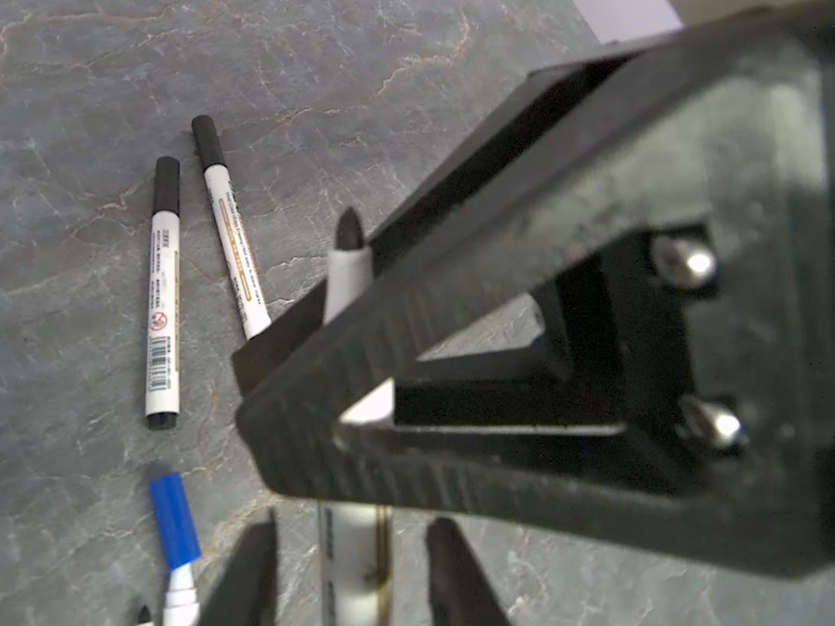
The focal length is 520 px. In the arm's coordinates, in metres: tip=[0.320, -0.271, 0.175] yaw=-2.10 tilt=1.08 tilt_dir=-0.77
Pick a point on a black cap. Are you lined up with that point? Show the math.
Black cap: at (164, 196)
Going straight down, the gripper lands at: (337, 559)
Offset right in the picture ≈ -0.036 m
Offset up in the picture ≈ 0.169 m
Picture right, in the arm's axes = (cos(yaw), sin(yaw)) = (cos(-2.10), sin(-2.10)) = (-0.505, -0.863)
Picture up, in the arm's axes = (-sin(yaw), cos(yaw)) = (0.863, -0.505)
Move = offset right × picture right + offset up × picture up = -0.036 × (-0.505, -0.863) + 0.169 × (0.863, -0.505) = (0.164, -0.054) m
Goal = tip + move = (0.320, -0.271) + (0.164, -0.054) = (0.484, -0.325) m
Length of the move = √(0.164² + (-0.054)²) = 0.173 m
Lined up (within 0.02 m)? 0.173 ≥ 0.02, so no
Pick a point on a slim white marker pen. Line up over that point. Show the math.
Slim white marker pen: at (210, 152)
Going straight down, the gripper lands at: (337, 559)
Offset right in the picture ≈ -0.016 m
Offset up in the picture ≈ 0.206 m
Picture right, in the arm's axes = (cos(yaw), sin(yaw)) = (cos(-2.10), sin(-2.10)) = (-0.505, -0.863)
Picture up, in the arm's axes = (-sin(yaw), cos(yaw)) = (0.863, -0.505)
Move = offset right × picture right + offset up × picture up = -0.016 × (-0.505, -0.863) + 0.206 × (0.863, -0.505) = (0.186, -0.090) m
Goal = tip + move = (0.320, -0.271) + (0.186, -0.090) = (0.506, -0.361) m
Length of the move = √(0.186² + (-0.090)²) = 0.207 m
Lined up already (within 0.02 m)? 0.207 ≥ 0.02, so no
